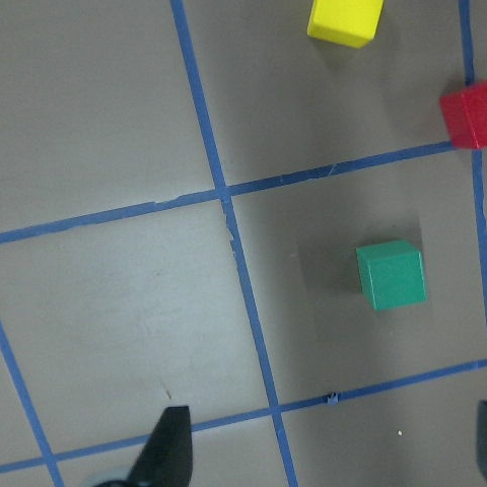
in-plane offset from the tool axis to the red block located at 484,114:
Right by 0.158 m; up by 0.145 m
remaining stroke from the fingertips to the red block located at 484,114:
0.286 m
